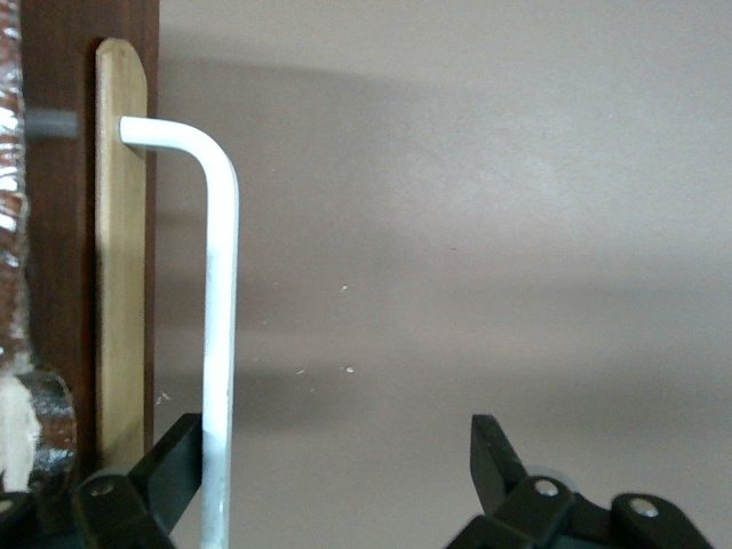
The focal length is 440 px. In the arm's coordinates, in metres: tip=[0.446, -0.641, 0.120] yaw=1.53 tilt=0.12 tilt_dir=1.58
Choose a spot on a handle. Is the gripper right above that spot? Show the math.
Handle: pixel (220, 342)
Going straight down, the gripper lands at: (331, 358)
Offset right in the picture ≈ -0.036 m
Offset up in the picture ≈ 0.047 m
Picture right, in the arm's axes = (cos(yaw), sin(yaw)) = (cos(1.53), sin(1.53)) = (0.041, 0.999)
Picture up, in the arm's axes = (-sin(yaw), cos(yaw)) = (-0.999, 0.041)
Move = offset right × picture right + offset up × picture up = -0.036 × (0.041, 0.999) + 0.047 × (-0.999, 0.041) = (-0.048, -0.034) m
New position = tip + move = (0.446, -0.641) + (-0.048, -0.034) = (0.398, -0.675) m
Length of the move = √((-0.048)² + (-0.034)²) = 0.059 m
Lined up (within 0.02 m)? 0.059 ≥ 0.02, so no
